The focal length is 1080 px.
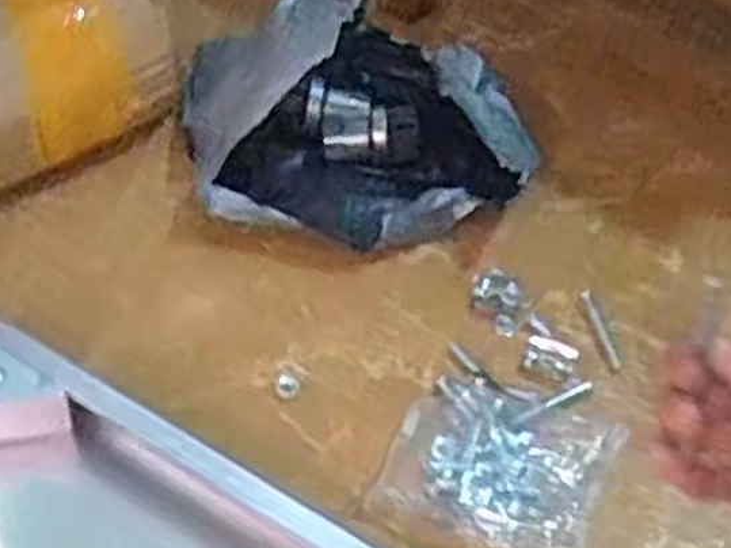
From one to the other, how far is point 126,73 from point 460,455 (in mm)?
323

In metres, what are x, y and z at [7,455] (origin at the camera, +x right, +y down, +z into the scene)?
(-0.188, 0.095, 0.569)

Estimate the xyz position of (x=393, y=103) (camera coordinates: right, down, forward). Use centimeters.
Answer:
(2.0, -11.7, 73.9)

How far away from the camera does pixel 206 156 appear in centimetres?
70.1

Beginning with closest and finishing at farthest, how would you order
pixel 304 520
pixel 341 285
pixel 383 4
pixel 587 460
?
pixel 304 520
pixel 587 460
pixel 341 285
pixel 383 4

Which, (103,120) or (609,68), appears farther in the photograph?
(609,68)

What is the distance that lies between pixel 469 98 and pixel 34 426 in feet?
1.116

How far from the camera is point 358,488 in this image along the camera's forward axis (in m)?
0.575

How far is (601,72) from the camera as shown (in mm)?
808

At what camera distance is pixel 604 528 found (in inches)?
22.51

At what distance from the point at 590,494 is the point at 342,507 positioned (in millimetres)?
130

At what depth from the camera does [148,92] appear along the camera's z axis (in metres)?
0.701

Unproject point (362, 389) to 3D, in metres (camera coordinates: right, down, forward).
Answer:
(-0.002, 0.067, 0.627)

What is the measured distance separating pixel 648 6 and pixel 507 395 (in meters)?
0.315

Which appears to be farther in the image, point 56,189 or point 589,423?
point 56,189

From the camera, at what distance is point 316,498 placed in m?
0.580

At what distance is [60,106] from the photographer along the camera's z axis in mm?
687

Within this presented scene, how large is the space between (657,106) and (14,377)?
0.490 metres

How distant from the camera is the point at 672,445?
0.373 metres

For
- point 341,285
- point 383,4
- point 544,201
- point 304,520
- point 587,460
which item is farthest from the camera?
point 383,4

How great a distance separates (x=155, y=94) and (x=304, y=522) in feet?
1.046

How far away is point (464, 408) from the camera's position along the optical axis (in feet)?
2.015

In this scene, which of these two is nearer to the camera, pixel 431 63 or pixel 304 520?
pixel 304 520
